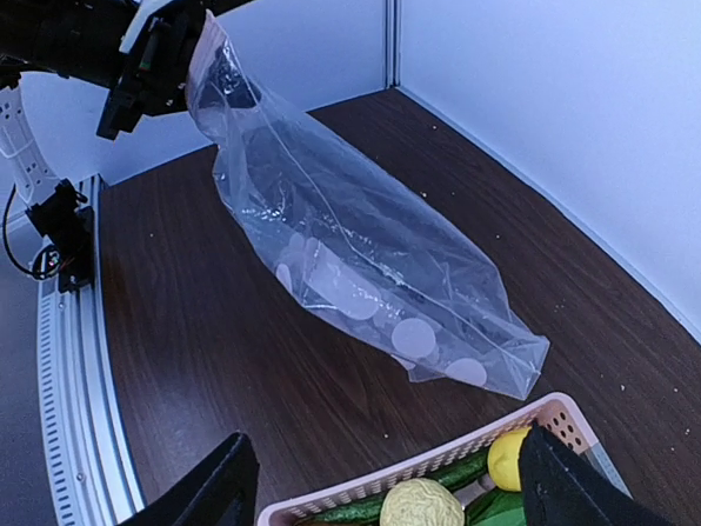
is the gripper right of the green vegetable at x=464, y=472? -> No
Is the basket at x=555, y=411 left or right of the fingertips from this viewpoint? -> right
Which way — right or left — should the gripper move to back off from the yellow lemon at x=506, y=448? -> left
Does a 25 centimeters forward stroke of the gripper carry the fingertips past the basket at x=555, y=411? -> Yes
